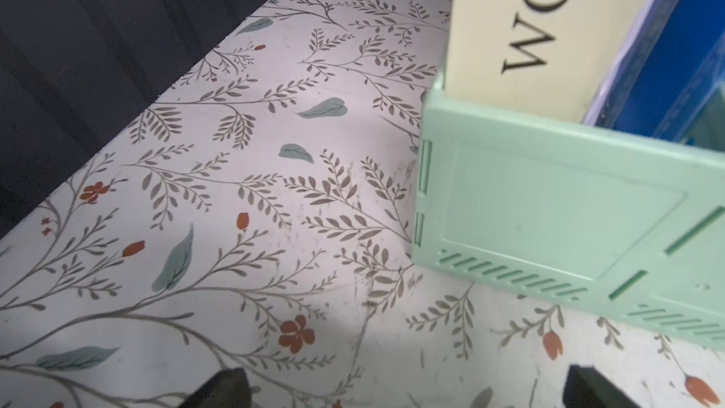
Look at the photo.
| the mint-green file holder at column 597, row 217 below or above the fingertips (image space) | above |
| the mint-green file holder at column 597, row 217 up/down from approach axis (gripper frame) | up 4 centimeters |
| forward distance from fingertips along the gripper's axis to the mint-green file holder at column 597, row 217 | 2 centimeters |
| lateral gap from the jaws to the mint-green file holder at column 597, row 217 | right 5 centimeters |
